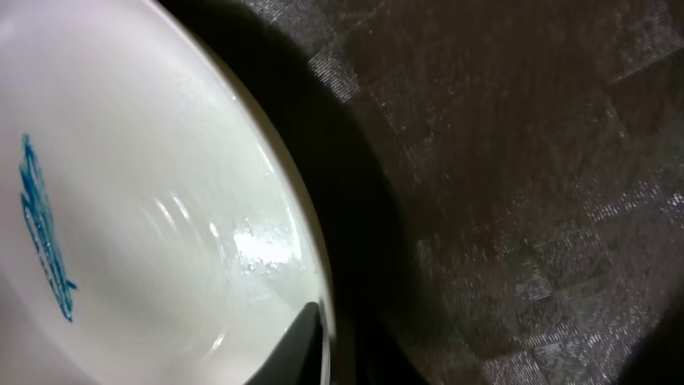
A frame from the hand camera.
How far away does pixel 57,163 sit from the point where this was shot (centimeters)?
Approx. 11.3 centimeters

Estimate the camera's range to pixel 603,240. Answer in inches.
Approx. 2.9 inches

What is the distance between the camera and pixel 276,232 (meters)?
Approx. 0.093 meters

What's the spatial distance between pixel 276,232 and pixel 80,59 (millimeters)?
Approx. 74 millimeters

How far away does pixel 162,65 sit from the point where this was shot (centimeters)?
Approx. 8.9 centimeters

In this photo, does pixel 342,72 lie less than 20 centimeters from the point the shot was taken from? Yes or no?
Yes

